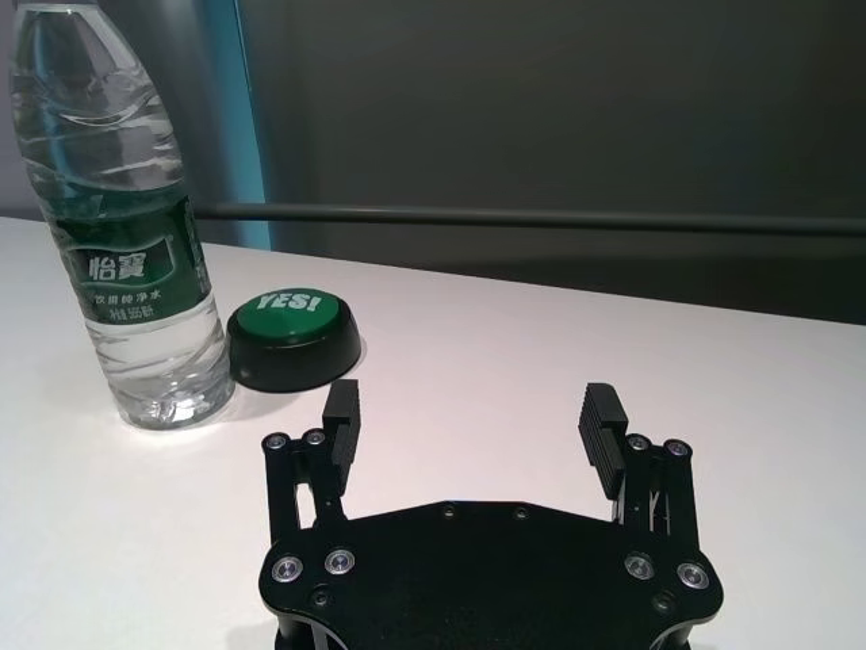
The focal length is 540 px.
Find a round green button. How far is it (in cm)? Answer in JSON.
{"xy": [295, 314], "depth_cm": 32.9}
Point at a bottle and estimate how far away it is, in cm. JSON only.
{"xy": [98, 145], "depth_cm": 21.5}
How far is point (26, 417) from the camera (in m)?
0.299
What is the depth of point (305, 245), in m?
1.010
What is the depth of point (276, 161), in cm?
94.3
